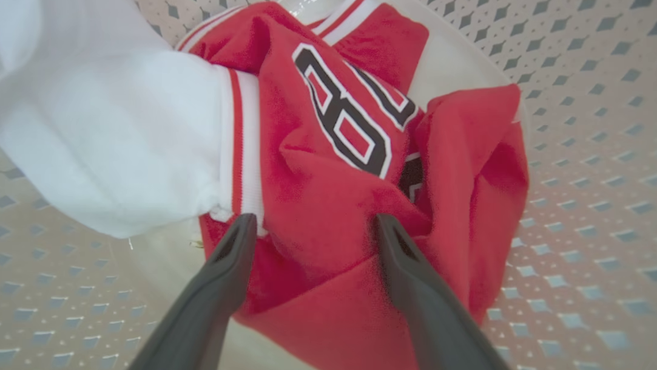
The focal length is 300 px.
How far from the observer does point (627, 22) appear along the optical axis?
9.8cm

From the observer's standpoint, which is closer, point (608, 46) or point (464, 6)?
point (608, 46)

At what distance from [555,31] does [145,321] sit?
26.8 cm

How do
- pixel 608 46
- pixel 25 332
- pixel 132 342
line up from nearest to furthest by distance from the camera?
pixel 608 46, pixel 25 332, pixel 132 342

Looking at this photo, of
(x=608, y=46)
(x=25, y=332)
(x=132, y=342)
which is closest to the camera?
(x=608, y=46)

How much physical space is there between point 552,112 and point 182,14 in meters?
0.190

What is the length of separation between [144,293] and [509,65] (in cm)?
25.2

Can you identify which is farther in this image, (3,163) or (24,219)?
(24,219)

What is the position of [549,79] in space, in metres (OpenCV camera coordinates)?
(0.101, -0.048, 0.133)

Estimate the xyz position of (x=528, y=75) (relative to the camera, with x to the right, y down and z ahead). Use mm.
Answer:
(96, -53, 140)

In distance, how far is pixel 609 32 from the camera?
0.104m

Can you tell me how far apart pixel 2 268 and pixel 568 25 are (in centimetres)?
27.3

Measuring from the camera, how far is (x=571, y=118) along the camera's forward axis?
0.129 meters

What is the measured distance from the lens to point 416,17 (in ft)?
0.526

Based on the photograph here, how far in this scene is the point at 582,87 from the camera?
0.399ft

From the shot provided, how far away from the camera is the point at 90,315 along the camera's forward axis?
0.531 feet

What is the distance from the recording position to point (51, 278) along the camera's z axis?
152 millimetres

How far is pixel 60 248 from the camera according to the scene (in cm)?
16.0

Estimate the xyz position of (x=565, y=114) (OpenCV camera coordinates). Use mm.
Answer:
(107, -32, 132)

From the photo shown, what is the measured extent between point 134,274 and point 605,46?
272 millimetres

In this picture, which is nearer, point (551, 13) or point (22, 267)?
point (551, 13)

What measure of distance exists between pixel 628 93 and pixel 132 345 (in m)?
0.273

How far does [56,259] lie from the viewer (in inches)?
6.19
